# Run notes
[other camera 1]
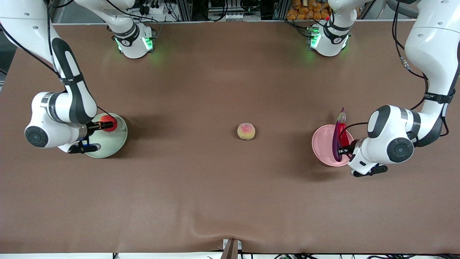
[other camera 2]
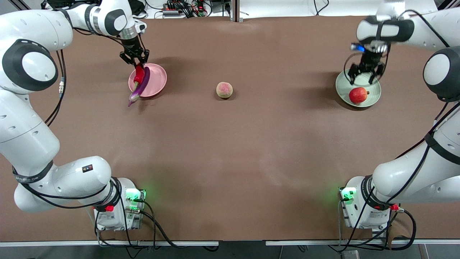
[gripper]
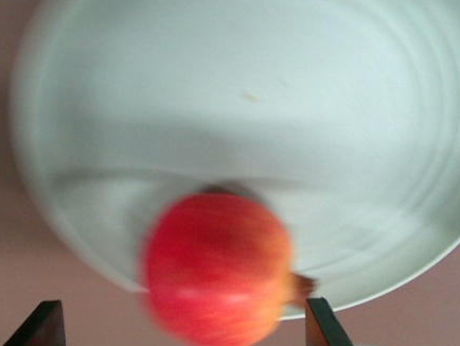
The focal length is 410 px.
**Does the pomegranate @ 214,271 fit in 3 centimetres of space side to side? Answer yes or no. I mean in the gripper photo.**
no

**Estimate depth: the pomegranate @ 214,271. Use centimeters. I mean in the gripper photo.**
17.7 centimetres

